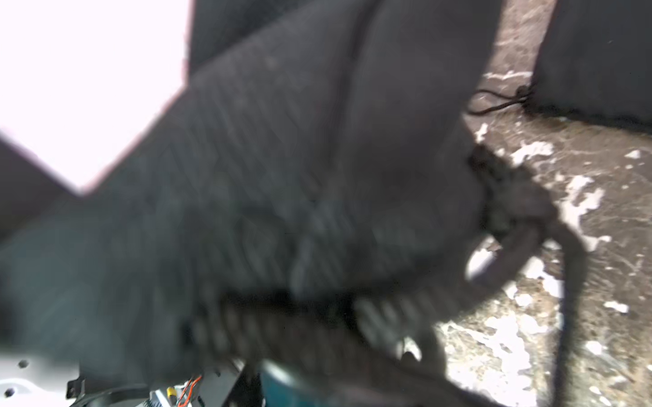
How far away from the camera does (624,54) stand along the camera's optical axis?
23.5 centimetres

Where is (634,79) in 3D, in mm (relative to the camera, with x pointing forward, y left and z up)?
(228, -235, 88)

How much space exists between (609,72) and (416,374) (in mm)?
301

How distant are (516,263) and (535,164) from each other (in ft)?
0.782

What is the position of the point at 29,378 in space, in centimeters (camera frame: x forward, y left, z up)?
(26.0, 25.4, -13.9)

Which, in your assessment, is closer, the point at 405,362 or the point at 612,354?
the point at 405,362

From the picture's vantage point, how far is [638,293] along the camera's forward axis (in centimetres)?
20.8

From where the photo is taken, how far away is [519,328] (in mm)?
236

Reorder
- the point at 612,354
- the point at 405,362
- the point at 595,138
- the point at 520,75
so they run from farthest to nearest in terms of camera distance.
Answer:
the point at 520,75 → the point at 595,138 → the point at 612,354 → the point at 405,362

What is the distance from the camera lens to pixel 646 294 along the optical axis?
0.674ft

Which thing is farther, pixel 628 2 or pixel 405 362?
pixel 628 2

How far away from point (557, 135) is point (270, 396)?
0.292 m

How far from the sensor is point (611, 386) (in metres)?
0.204

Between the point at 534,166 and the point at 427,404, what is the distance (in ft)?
0.852

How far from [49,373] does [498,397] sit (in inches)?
15.04

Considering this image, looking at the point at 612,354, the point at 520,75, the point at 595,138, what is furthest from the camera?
the point at 520,75

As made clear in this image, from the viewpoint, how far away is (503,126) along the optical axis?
274 millimetres

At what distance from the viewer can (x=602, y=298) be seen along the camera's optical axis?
0.216 metres

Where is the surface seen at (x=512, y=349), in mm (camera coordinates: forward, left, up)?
(236, -144, -105)

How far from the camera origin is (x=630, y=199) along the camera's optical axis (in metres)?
0.220

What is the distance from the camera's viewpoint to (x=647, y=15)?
0.769 feet

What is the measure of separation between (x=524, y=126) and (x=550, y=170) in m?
0.043
